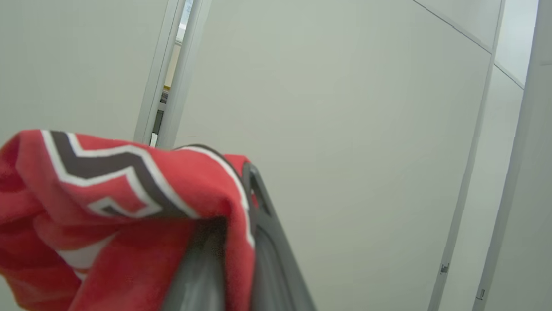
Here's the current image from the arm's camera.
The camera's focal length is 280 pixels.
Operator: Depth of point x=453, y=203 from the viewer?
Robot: About 1026 millimeters from the camera.
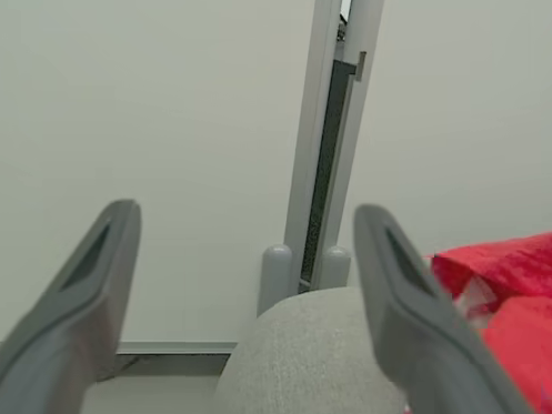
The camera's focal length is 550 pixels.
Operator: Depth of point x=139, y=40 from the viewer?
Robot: About 587 millimeters from the camera.
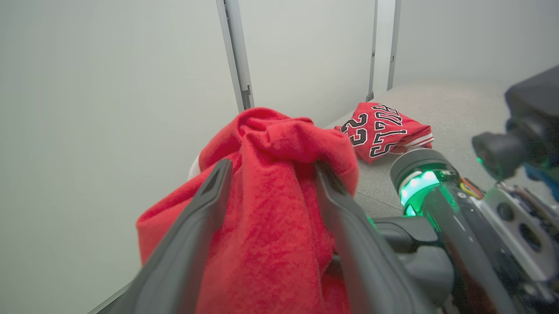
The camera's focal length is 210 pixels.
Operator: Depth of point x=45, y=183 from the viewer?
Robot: About 425 millimeters from the camera.
